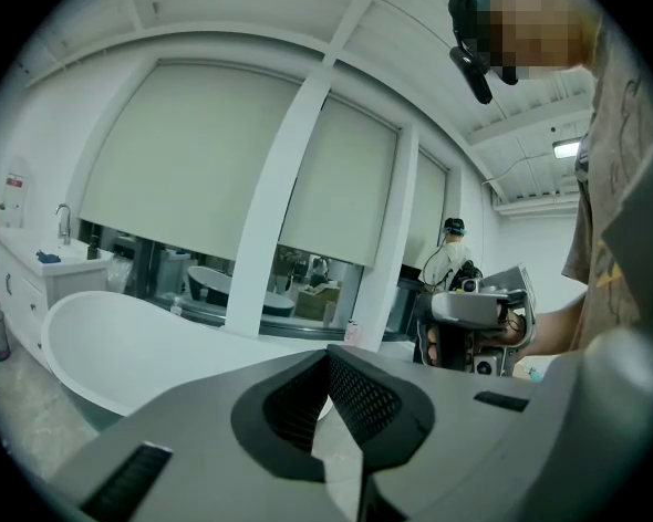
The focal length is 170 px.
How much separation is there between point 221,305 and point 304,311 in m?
0.805

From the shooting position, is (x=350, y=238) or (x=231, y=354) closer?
(x=231, y=354)

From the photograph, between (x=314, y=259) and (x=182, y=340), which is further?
(x=314, y=259)

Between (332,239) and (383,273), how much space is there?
1.517 ft

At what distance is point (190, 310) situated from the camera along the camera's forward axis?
1.092m

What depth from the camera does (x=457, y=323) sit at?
0.111 meters

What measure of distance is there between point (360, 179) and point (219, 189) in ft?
3.341

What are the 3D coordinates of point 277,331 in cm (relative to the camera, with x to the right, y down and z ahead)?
(-38.9, 55.2, 122.9)

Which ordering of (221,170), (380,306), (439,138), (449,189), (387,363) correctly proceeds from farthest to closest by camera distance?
(449,189) → (439,138) → (380,306) → (221,170) → (387,363)

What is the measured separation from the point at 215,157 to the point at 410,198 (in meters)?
1.437

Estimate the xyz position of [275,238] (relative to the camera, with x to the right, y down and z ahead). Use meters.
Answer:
(-0.292, -0.129, 0.925)

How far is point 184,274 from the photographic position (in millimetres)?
1402

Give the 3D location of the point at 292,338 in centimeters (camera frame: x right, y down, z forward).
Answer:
(-26.7, 61.4, 123.0)

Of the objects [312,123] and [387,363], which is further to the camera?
[312,123]

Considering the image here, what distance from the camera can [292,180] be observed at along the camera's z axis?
937mm

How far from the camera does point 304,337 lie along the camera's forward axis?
4.215ft

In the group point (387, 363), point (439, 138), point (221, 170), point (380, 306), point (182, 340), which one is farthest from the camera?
point (439, 138)

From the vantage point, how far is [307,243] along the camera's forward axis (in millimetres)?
1133

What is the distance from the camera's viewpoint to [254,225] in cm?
88.1

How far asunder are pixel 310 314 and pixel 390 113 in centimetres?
211.6

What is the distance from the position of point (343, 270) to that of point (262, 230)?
98.7cm

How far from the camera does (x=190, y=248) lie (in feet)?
2.890

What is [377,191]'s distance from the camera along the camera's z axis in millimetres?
1302
